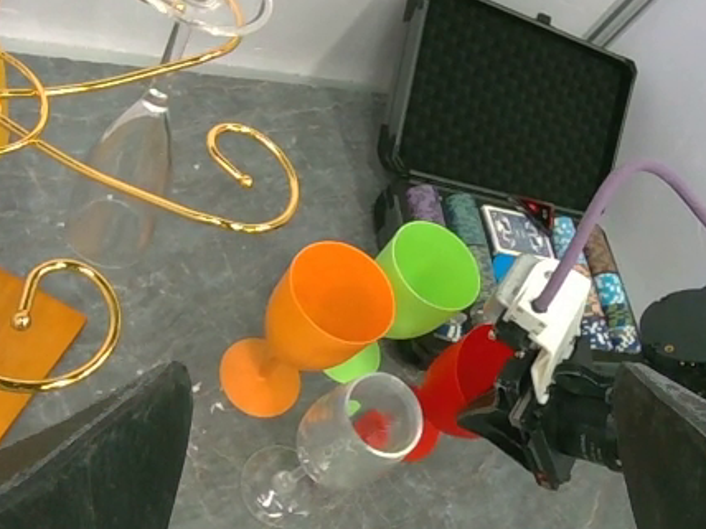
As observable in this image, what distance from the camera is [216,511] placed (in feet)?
1.833

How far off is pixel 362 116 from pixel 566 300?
1.771ft

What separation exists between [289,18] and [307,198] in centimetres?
20.6

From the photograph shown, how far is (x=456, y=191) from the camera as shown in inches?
31.66

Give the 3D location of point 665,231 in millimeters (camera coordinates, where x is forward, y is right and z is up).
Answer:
(929, 421, 45)

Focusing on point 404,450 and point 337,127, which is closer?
point 404,450

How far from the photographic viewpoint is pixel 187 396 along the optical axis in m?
0.149

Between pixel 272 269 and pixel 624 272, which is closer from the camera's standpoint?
pixel 272 269

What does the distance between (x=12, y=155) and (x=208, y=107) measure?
0.206 metres

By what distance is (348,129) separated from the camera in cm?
85.6

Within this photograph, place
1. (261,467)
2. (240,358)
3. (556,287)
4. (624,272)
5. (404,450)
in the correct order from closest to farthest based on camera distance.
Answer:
(556,287)
(404,450)
(261,467)
(240,358)
(624,272)

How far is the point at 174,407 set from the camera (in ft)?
0.456

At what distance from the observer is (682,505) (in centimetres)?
10.7

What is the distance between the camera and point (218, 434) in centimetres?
59.1

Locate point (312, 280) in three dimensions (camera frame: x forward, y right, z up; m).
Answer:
(0.552, -0.030, -0.013)

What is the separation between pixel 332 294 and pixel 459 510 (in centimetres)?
25.8

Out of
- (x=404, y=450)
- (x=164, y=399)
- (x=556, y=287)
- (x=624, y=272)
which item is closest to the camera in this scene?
(x=164, y=399)

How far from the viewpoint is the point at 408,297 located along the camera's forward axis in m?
0.548

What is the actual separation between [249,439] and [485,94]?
0.469m

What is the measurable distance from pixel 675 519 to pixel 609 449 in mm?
320

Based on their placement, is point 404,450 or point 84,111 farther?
point 84,111

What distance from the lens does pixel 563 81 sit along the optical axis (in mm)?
861

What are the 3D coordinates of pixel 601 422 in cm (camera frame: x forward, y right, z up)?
(40.9, 14.8, -9.4)
